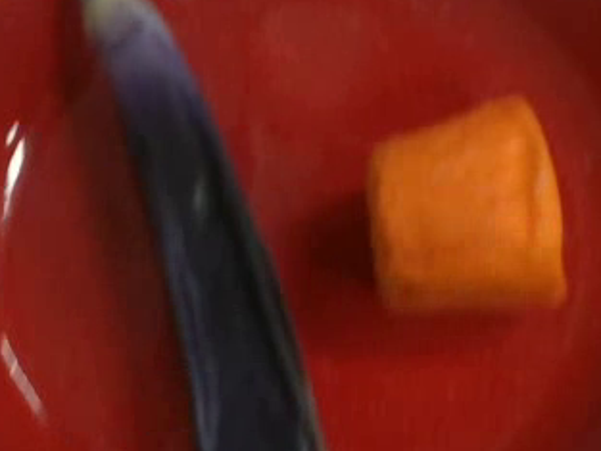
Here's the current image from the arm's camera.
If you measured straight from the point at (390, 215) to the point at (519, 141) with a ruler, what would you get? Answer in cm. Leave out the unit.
3.9
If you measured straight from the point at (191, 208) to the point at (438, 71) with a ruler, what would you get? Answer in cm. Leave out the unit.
10.0
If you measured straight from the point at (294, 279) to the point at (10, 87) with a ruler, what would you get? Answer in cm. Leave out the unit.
11.1
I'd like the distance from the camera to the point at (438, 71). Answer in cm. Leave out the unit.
38.3
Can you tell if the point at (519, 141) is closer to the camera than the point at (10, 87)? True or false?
True
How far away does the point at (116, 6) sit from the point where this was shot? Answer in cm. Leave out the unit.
35.6
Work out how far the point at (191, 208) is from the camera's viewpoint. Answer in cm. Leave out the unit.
33.6
